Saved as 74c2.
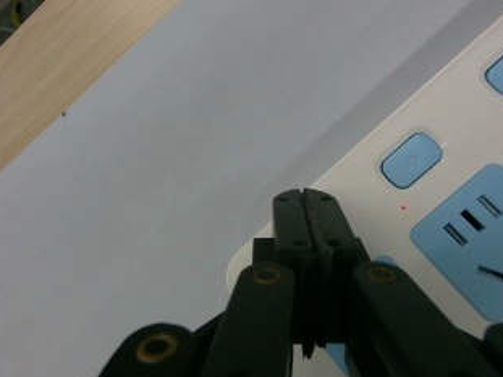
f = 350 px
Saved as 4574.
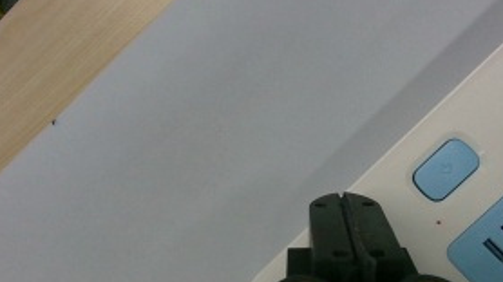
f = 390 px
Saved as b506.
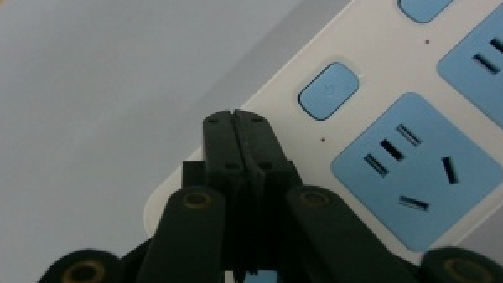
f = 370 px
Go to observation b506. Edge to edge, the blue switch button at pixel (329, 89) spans 1 cm.
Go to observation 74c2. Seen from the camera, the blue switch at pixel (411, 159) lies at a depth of 11 cm.
